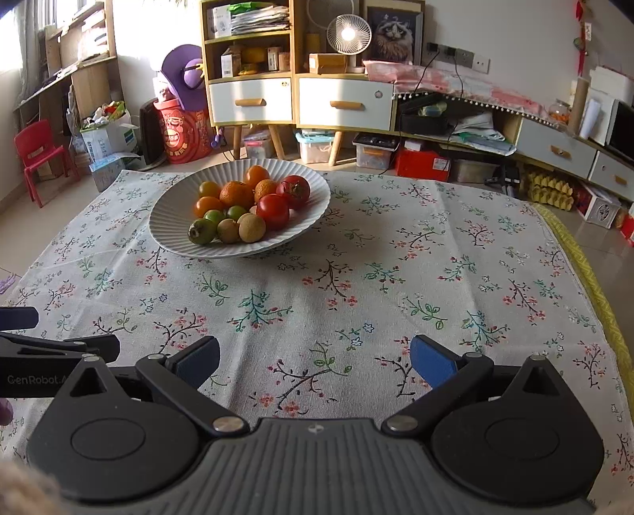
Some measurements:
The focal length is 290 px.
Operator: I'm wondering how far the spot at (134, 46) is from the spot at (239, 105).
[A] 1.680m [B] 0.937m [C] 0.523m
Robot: [B]
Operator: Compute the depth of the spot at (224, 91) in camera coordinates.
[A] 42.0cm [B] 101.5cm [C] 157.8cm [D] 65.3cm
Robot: [B]
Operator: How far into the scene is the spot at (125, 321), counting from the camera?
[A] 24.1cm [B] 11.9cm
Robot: [A]
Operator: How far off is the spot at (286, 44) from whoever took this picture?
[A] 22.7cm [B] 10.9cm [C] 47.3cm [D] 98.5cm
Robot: [D]
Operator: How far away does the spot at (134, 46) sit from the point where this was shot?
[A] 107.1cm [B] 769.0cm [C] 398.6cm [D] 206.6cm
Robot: [A]
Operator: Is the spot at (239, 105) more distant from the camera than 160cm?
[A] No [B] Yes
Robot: [A]
